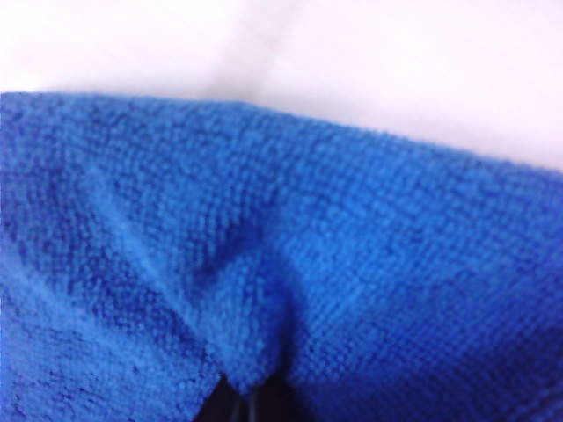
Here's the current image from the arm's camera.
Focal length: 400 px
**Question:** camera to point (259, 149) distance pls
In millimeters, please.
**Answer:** 80 mm

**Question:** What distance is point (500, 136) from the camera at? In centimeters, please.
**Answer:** 8.1 cm

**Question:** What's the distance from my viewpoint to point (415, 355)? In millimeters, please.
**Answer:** 84 mm

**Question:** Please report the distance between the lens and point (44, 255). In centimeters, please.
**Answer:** 9.9 cm

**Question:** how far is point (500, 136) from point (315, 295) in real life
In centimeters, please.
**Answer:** 5.0 cm

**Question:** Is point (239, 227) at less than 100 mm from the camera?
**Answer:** yes

